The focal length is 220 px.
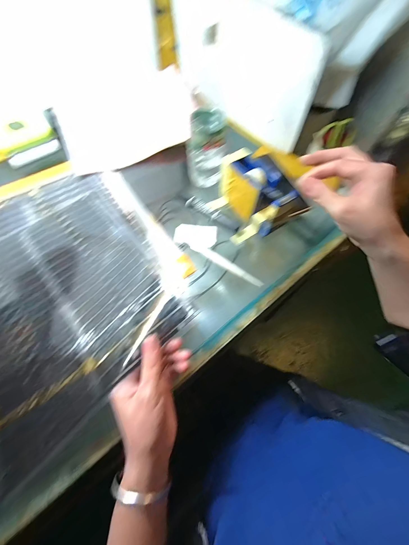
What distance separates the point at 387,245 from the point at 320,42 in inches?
13.30

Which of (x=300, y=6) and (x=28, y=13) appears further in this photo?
(x=28, y=13)

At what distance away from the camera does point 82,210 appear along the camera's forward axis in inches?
16.17

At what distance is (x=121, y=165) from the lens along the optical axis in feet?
1.56

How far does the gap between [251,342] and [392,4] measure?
1.14 metres

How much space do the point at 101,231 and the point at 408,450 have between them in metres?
0.45

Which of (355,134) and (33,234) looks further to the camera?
(355,134)

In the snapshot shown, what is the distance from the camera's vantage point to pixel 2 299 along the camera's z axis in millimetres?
327

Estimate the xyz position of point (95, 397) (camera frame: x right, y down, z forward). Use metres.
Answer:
(-0.119, 0.137, 0.241)

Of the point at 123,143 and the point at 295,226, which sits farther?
the point at 295,226

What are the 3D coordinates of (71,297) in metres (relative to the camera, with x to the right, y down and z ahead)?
(-0.198, 0.038, 0.325)

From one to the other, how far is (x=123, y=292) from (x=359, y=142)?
1.860ft

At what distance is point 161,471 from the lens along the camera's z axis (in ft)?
0.73

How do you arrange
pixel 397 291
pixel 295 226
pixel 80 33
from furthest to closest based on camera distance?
pixel 80 33
pixel 295 226
pixel 397 291

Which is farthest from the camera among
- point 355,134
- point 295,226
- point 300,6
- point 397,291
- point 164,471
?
point 295,226

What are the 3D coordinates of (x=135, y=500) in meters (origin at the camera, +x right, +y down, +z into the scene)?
(-0.066, 0.219, 0.211)

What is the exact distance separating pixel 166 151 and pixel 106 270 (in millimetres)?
323

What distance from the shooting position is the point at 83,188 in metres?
0.44

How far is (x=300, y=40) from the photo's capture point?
0.36 meters

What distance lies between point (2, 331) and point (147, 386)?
0.789 ft

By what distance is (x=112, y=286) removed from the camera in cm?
32.3

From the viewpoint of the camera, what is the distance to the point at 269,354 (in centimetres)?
112.9

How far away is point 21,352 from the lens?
0.967ft
